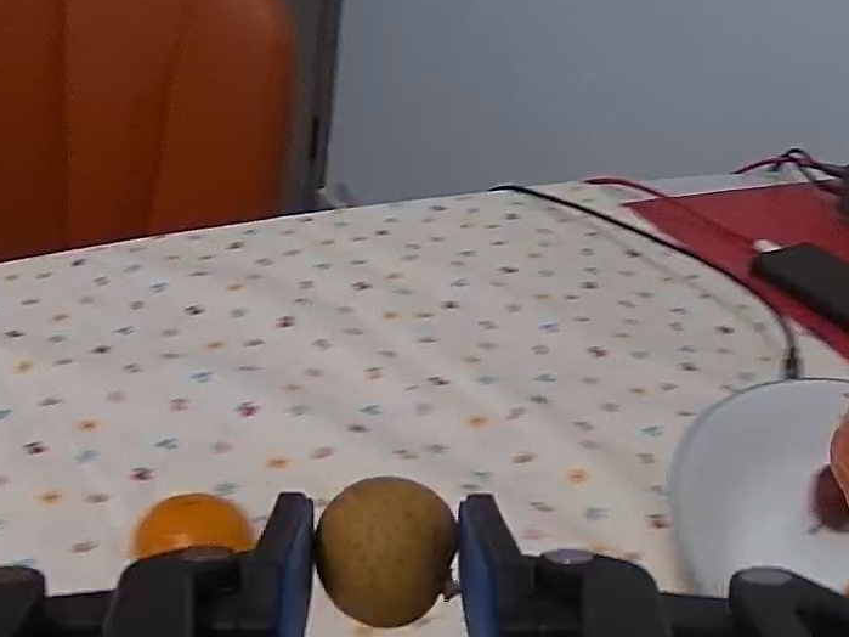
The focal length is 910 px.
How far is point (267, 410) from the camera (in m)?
0.373
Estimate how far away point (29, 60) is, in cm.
87.3
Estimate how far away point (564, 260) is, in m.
0.528
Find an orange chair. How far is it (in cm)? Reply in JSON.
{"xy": [63, 74], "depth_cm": 90.1}
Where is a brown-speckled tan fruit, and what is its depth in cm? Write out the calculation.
Pixel: (388, 551)
Opposite edges: (386, 477), (386, 629)
Size in the image = 629 - 477 = 152 px
Physical size ≈ 2.4 cm
Distance = focal length * physical size / size in the image = 910 * 2.4 / 152 = 14.4 cm
